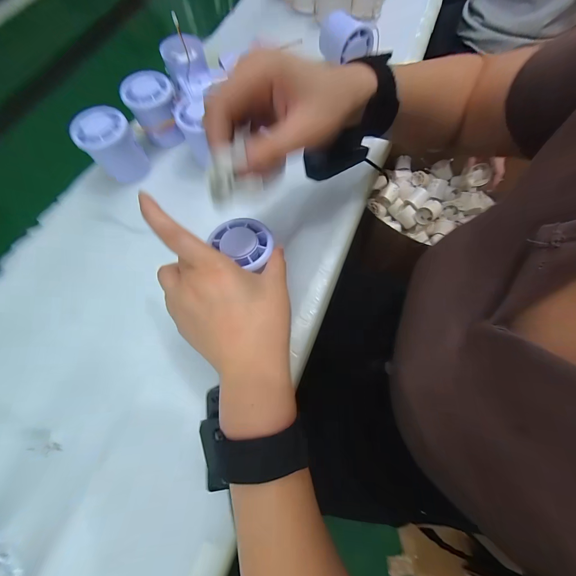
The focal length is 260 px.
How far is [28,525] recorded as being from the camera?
0.641 ft

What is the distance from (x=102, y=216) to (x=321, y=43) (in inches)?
14.79

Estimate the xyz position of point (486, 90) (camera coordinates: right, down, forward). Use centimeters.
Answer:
(17.6, -17.6, 23.0)

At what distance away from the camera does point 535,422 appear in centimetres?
12.1

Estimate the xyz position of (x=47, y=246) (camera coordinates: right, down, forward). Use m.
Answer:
(-0.261, -0.045, 0.281)

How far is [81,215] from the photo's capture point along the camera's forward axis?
0.981 feet

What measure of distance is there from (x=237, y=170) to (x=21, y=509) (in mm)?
298

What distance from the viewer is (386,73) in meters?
0.190

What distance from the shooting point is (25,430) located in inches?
8.59

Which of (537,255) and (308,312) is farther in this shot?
(308,312)

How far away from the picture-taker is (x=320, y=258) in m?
0.282

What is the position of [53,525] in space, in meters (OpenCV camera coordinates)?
(-0.179, 0.181, 0.197)

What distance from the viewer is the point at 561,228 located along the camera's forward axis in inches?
5.17

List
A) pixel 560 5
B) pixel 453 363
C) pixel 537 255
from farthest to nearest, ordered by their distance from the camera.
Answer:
pixel 560 5
pixel 453 363
pixel 537 255

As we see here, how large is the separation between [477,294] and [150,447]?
0.905 ft

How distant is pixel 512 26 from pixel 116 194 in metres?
0.930

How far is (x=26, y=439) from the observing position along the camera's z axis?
216 mm

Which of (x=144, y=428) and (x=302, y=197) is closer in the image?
(x=144, y=428)

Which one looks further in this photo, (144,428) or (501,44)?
(501,44)

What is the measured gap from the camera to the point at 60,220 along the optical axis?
296 mm

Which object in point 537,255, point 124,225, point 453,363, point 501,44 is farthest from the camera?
point 501,44

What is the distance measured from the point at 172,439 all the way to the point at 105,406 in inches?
2.77

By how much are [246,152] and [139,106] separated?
0.227 metres
